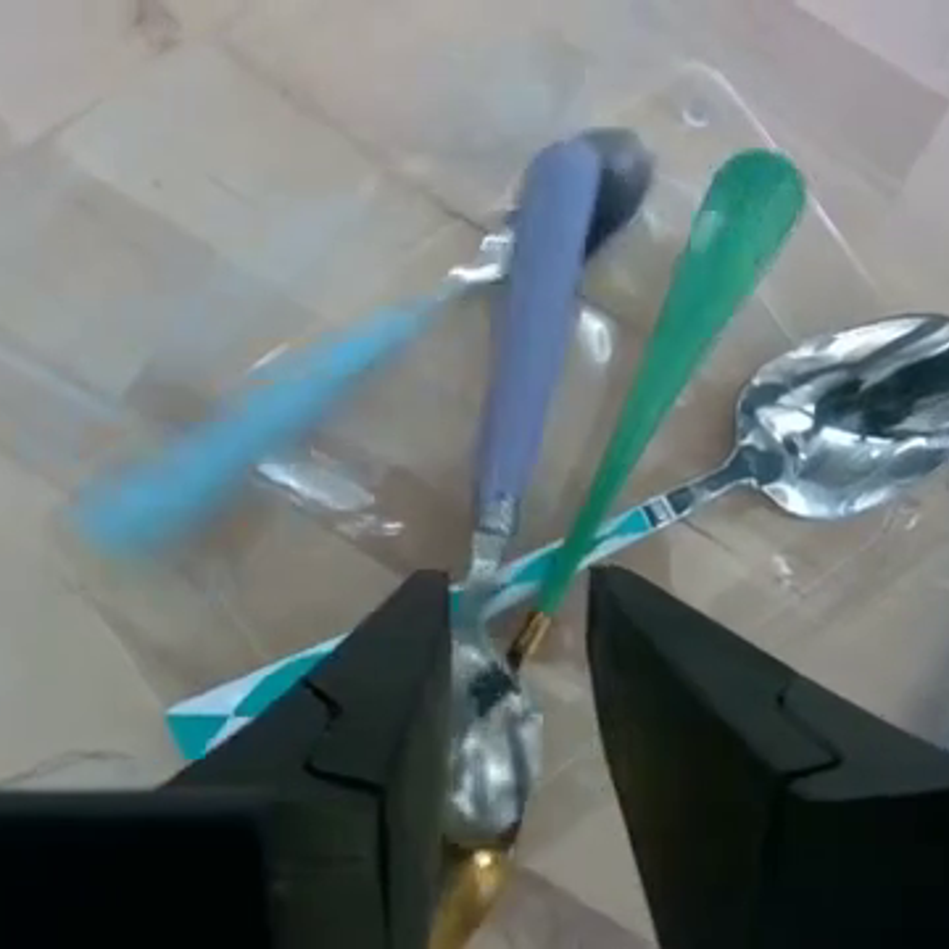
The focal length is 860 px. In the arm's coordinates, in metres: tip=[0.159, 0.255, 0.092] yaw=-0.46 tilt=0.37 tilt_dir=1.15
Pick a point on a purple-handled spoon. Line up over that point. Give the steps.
Purple-handled spoon: pixel (536, 315)
Going straight down, the gripper lands at: (505, 551)
Error right in the image ≈ 0.007 m
Error up in the image ≈ 0.059 m
Image right, in the arm's axes = (cos(yaw), sin(yaw)) = (cos(-0.46), sin(-0.46)) = (0.896, -0.444)
Image up, in the arm's axes = (-sin(yaw), cos(yaw)) = (0.444, 0.896)
Move = error right × image right + error up × image up = 0.007 × (0.896, -0.444) + 0.059 × (0.444, 0.896) = (0.032, 0.050) m
New position = tip + move = (0.159, 0.255) + (0.032, 0.050) = (0.191, 0.305) m
Distance to move = √(0.032² + 0.050²) = 0.059 m
Lined up before moving (within 0.02 m)? 0.059 ≥ 0.02, so no
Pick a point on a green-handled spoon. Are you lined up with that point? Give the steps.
Green-handled spoon: pixel (686, 315)
Going straight down, the gripper lands at: (505, 551)
Error right in the image ≈ 0.046 m
Error up in the image ≈ 0.061 m
Image right, in the arm's axes = (cos(yaw), sin(yaw)) = (cos(-0.46), sin(-0.46)) = (0.896, -0.444)
Image up, in the arm's axes = (-sin(yaw), cos(yaw)) = (0.444, 0.896)
Move = error right × image right + error up × image up = 0.046 × (0.896, -0.444) + 0.061 × (0.444, 0.896) = (0.068, 0.034) m
New position = tip + move = (0.159, 0.255) + (0.068, 0.034) = (0.227, 0.289) m
Distance to move = √(0.068² + 0.034²) = 0.076 m
Lined up (within 0.02 m)? 0.076 ≥ 0.02, so no
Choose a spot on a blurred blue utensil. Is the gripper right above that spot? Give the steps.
Blurred blue utensil: pixel (262, 420)
Going straight down, the gripper lands at: (505, 551)
Error right in the image ≈ -0.063 m
Error up in the image ≈ 0.033 m
Image right, in the arm's axes = (cos(yaw), sin(yaw)) = (cos(-0.46), sin(-0.46)) = (0.896, -0.444)
Image up, in the arm's axes = (-sin(yaw), cos(yaw)) = (0.444, 0.896)
Move = error right × image right + error up × image up = -0.063 × (0.896, -0.444) + 0.033 × (0.444, 0.896) = (-0.042, 0.058) m
New position = tip + move = (0.159, 0.255) + (-0.042, 0.058) = (0.117, 0.313) m
Distance to move = √((-0.042)² + 0.058²) = 0.072 m
Lined up (within 0.02 m)? 0.072 ≥ 0.02, so no
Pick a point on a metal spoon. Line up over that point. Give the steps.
Metal spoon: pixel (868, 409)
Going straight down, the gripper lands at: (505, 551)
Error right in the image ≈ 0.090 m
Error up in the image ≈ 0.036 m
Image right, in the arm's axes = (cos(yaw), sin(yaw)) = (cos(-0.46), sin(-0.46)) = (0.896, -0.444)
Image up, in the arm's axes = (-sin(yaw), cos(yaw)) = (0.444, 0.896)
Move = error right × image right + error up × image up = 0.090 × (0.896, -0.444) + 0.036 × (0.444, 0.896) = (0.097, -0.008) m
New position = tip + move = (0.159, 0.255) + (0.097, -0.008) = (0.256, 0.247) m
Distance to move = √(0.097² + (-0.008)²) = 0.097 m
Lined up before moving (within 0.02 m)? 0.097 ≥ 0.02, so no
